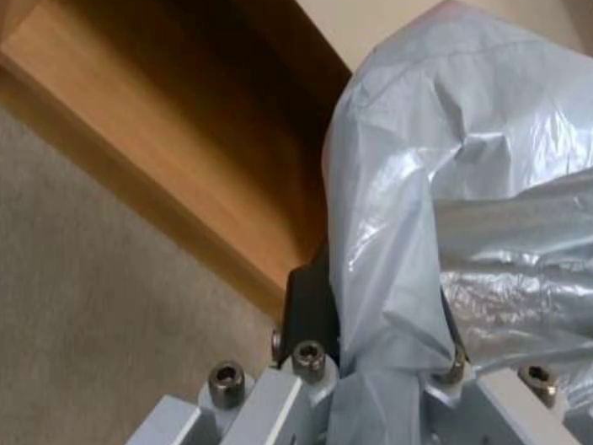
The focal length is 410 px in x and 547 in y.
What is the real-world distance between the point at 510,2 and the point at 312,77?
0.426 metres

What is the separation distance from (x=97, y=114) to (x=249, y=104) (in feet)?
0.690

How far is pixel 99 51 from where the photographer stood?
1.394ft

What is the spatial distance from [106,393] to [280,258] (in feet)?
0.713

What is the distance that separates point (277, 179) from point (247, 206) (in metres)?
0.071

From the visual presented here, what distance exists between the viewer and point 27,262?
1.241 feet

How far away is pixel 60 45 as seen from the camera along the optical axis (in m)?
0.397

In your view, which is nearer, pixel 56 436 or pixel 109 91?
pixel 56 436

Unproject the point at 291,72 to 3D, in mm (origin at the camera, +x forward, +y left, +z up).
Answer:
(661, 6, 176)

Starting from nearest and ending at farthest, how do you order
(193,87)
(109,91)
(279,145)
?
1. (109,91)
2. (193,87)
3. (279,145)

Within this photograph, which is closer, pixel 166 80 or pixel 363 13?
pixel 363 13

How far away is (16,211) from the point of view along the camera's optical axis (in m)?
0.386

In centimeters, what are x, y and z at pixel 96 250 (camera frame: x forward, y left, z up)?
(42.4, 20.1, -2.2)

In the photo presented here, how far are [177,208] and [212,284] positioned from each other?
3.84 inches

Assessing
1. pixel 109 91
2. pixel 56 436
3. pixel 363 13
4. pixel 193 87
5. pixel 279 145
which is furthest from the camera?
pixel 279 145

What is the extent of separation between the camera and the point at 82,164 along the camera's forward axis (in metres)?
0.436

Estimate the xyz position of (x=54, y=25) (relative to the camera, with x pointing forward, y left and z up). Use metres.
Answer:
(0.400, 0.225, 0.137)

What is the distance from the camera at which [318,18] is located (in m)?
0.295

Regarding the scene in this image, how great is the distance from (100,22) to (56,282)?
203mm

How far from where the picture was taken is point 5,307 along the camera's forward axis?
356 millimetres

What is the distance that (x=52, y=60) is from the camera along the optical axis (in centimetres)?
38.6

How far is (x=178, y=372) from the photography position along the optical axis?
17.34 inches
